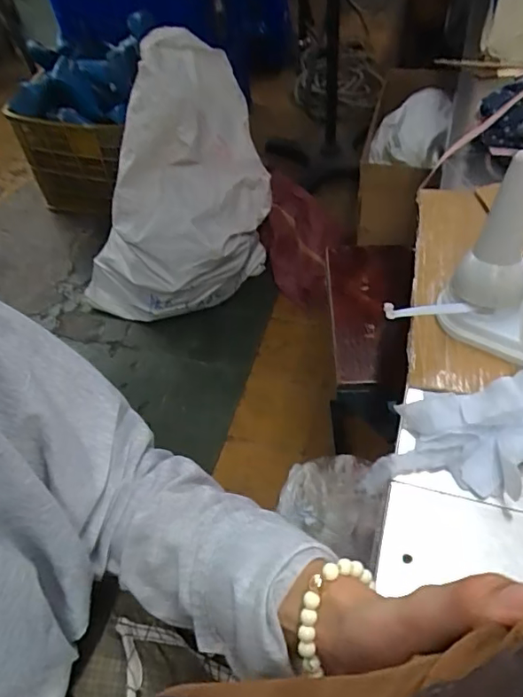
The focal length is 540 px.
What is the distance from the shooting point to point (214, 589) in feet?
0.974

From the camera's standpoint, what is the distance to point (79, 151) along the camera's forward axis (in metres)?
1.716

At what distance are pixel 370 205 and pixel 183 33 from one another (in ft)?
2.018

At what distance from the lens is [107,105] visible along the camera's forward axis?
1.596 metres

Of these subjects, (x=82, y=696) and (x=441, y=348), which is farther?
(x=441, y=348)

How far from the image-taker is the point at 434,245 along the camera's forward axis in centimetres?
63.6

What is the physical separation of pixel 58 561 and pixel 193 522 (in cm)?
7.7

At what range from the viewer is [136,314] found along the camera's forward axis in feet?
5.276

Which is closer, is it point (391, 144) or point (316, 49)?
point (391, 144)

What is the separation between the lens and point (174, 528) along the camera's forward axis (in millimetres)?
326

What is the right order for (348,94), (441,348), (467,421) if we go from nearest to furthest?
(467,421) → (441,348) → (348,94)

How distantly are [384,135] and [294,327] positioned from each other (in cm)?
58.9

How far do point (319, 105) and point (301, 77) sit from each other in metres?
0.139

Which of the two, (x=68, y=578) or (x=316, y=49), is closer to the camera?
(x=68, y=578)

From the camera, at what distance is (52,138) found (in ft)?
5.617

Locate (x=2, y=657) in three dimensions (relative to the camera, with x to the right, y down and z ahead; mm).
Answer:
(-118, 141, 246)

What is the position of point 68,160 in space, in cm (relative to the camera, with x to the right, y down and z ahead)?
(-62.9, -61.2, 176.6)

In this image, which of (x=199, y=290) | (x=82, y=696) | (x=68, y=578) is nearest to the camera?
(x=68, y=578)

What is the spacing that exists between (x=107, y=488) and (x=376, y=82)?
2445 mm

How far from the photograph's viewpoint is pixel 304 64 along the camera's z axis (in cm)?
232.5

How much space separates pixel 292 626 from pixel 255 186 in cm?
135.4

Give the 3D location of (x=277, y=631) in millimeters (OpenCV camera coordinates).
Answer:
(8, 138, 264)

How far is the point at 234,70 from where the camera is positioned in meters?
1.445
